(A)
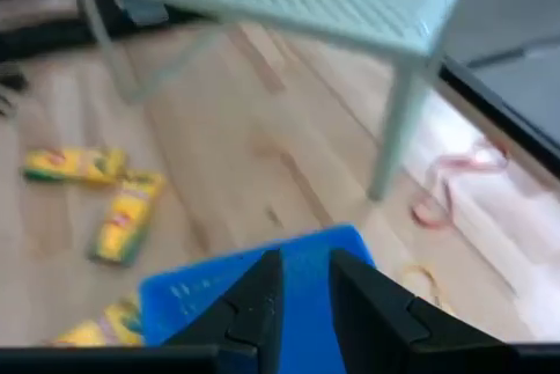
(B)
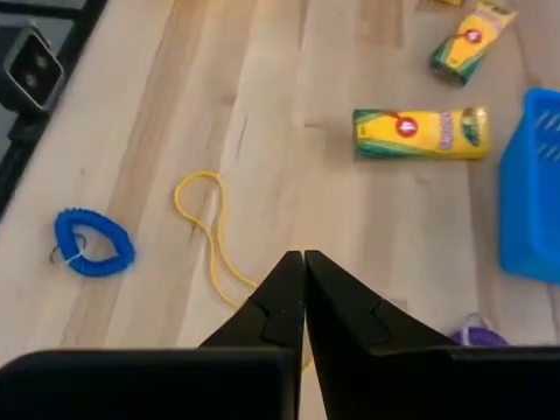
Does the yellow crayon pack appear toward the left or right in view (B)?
right
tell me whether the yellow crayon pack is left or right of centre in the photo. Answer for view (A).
left
